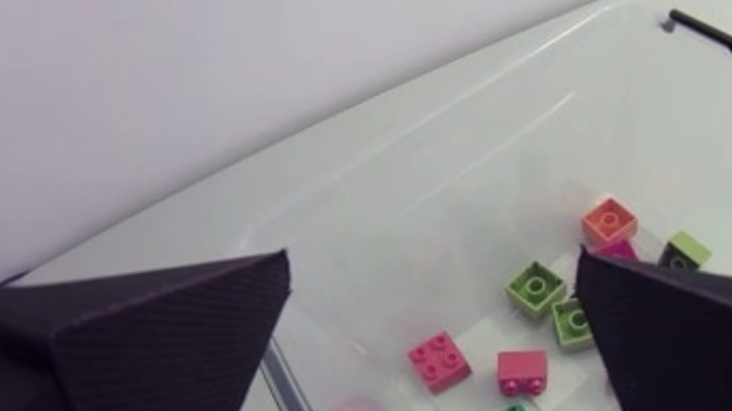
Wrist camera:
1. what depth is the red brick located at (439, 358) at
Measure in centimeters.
31.5 centimeters.
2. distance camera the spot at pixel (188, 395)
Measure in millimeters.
77 millimeters.
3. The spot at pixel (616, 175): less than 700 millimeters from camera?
Yes.
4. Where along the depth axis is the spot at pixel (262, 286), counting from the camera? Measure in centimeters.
10.4 centimeters.
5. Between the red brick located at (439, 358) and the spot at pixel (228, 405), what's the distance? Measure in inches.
9.7 inches.
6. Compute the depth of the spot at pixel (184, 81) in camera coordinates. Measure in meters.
0.471 meters.
